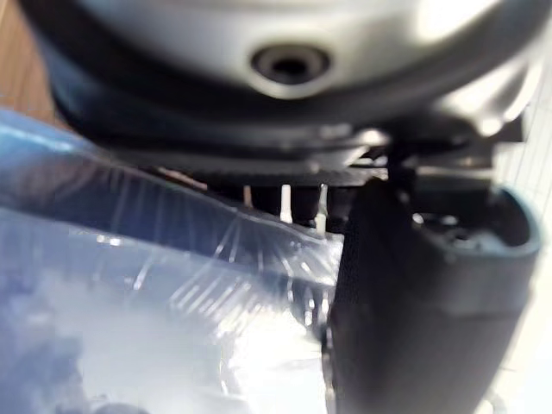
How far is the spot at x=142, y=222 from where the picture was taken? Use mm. The camera is 85 millimeters from the spot at x=142, y=222.
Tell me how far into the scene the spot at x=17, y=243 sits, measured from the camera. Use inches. Looks like 3 inches.
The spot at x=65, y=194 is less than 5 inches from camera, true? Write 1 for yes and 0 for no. 1
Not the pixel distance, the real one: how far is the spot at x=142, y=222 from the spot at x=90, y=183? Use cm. I get 2 centimeters.
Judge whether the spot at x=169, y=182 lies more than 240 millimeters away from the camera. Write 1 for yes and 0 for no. 0
